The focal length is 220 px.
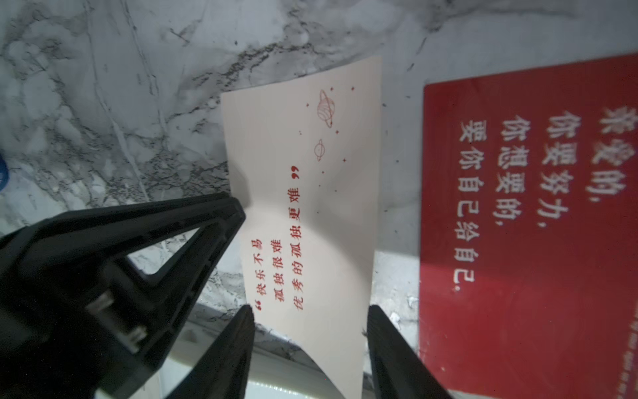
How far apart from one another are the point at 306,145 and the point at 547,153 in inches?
4.06

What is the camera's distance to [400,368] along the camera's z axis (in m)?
0.062

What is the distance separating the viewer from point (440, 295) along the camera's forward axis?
0.368 feet

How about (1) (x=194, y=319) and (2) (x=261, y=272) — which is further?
(1) (x=194, y=319)

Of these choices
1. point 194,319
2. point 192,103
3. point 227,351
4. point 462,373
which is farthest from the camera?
point 194,319

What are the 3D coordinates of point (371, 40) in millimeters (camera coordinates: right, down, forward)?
(28, -66, 103)

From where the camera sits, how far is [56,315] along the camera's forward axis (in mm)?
70

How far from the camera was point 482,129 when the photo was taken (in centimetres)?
9.4

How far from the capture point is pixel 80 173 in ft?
0.660

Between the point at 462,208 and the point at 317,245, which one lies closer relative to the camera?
the point at 462,208

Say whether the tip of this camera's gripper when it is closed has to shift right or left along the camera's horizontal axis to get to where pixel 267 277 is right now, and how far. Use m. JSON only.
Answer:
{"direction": "left", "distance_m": 0.030}

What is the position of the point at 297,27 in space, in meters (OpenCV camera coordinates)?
(-0.006, -0.079, 0.113)

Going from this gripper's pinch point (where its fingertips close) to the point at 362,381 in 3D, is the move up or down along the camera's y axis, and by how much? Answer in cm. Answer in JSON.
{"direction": "down", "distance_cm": 5.8}

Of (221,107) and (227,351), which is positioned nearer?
(227,351)

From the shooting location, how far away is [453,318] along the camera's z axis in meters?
0.112

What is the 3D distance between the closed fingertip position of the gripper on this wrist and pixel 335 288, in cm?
4.0

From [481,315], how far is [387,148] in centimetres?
8.8

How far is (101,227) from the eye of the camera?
0.282ft

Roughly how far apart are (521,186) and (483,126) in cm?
2.8

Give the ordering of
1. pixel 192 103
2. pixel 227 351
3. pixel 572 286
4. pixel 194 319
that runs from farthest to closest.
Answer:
1. pixel 194 319
2. pixel 192 103
3. pixel 572 286
4. pixel 227 351

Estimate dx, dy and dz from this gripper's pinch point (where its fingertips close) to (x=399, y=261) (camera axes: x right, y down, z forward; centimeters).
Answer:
(4.6, -1.8, 2.2)

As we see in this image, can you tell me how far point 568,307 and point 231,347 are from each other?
13.8 cm

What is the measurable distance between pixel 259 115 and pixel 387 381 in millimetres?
128

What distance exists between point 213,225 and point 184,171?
2.19 inches

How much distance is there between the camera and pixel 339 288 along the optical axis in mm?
131

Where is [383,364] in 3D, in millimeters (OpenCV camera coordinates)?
(25, 55, 76)

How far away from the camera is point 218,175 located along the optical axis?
148mm
